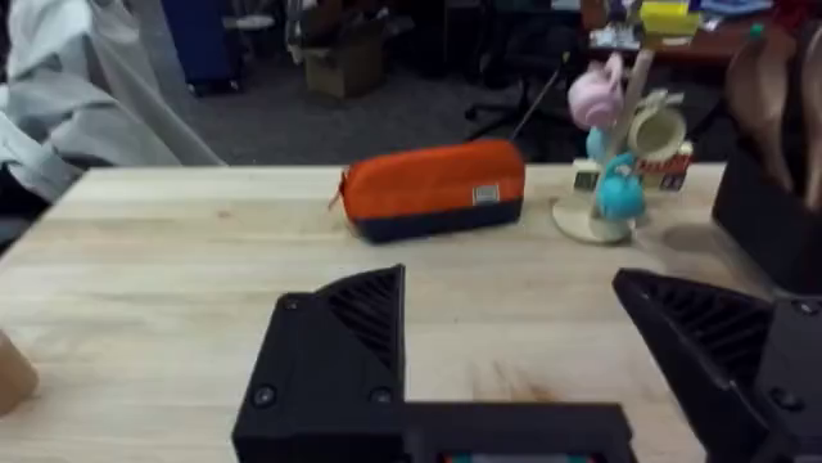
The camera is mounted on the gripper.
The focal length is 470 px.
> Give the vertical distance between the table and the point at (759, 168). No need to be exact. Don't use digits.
twelve centimetres
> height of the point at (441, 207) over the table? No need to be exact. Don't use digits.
four centimetres
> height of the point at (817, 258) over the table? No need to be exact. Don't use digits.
eight centimetres
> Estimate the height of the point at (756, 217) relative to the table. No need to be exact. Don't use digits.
eight centimetres
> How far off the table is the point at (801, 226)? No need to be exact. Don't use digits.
eleven centimetres
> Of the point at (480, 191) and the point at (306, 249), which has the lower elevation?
the point at (306, 249)
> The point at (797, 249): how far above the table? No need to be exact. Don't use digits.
nine centimetres
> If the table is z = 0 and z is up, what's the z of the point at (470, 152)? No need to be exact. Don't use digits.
ten centimetres
